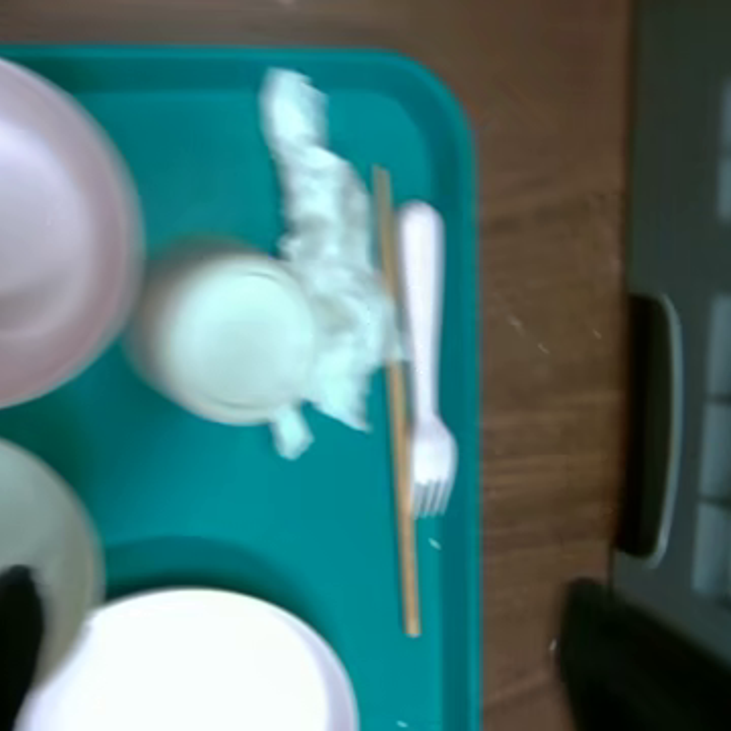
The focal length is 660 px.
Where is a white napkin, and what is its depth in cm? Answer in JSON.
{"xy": [325, 244], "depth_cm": 28.2}
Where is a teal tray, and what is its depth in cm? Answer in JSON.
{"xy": [222, 516], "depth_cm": 31.2}
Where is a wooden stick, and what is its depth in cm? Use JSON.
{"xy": [388, 232], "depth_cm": 30.7}
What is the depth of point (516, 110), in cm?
32.5
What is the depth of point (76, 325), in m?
0.253
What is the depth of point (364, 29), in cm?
29.6
